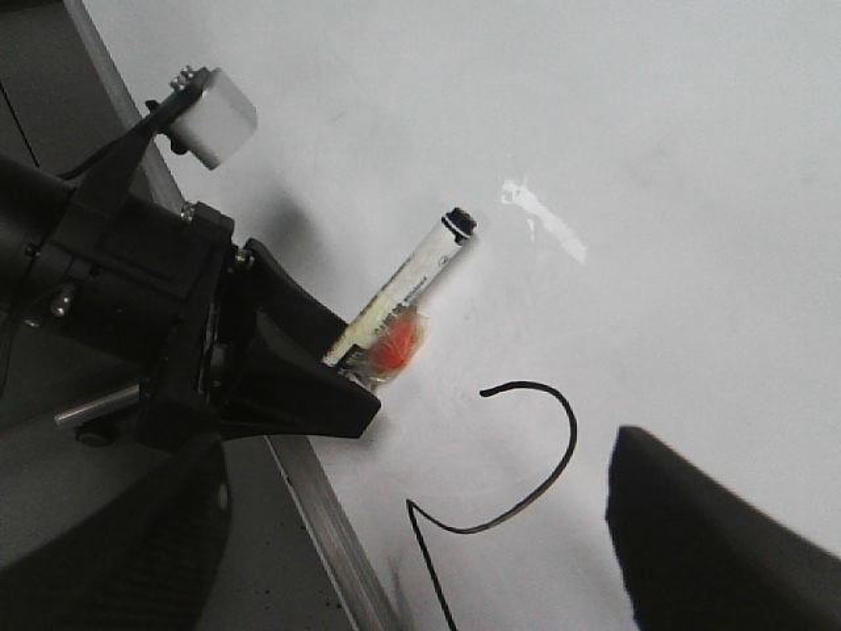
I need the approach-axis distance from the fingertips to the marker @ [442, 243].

Roughly 18.1 cm ahead of the tips.

